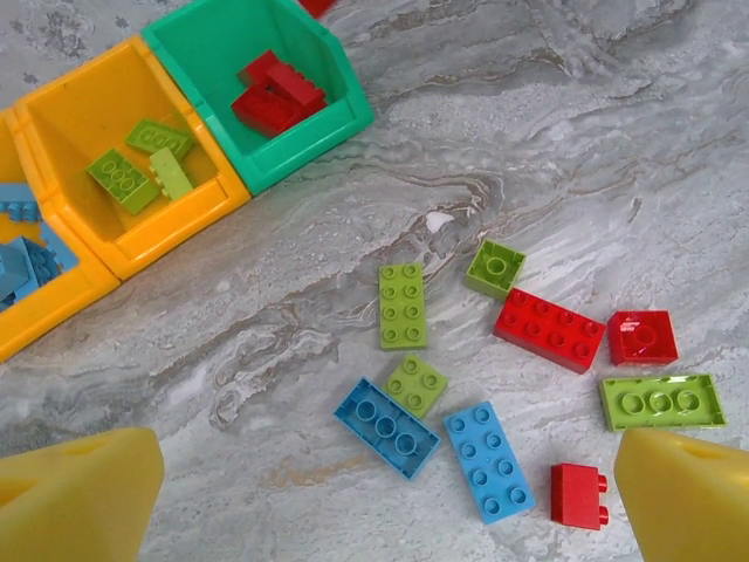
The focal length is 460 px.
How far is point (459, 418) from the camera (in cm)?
27.9
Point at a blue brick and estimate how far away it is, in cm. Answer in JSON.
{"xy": [396, 436], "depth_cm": 29.0}
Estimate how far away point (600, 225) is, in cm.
34.4
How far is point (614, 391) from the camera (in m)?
0.29
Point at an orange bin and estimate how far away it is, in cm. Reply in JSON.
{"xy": [82, 116], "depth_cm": 41.0}
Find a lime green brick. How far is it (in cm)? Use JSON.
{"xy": [414, 385], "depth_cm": 29.6}
